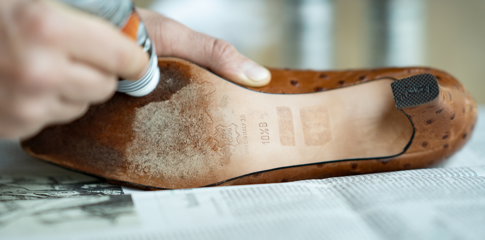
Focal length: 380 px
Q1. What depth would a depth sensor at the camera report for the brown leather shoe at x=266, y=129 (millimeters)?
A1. Around 237 millimetres.

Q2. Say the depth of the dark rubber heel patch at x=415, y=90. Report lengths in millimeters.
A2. Around 210 millimetres.

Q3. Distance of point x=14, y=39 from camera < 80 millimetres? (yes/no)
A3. No.

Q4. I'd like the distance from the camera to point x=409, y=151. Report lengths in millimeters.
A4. Around 252 millimetres.

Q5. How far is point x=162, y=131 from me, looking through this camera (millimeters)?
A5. Around 226 millimetres.

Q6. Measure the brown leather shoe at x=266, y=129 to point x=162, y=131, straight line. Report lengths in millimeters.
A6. Around 64 millimetres.

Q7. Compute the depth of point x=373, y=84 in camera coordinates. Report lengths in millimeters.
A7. Around 259 millimetres.

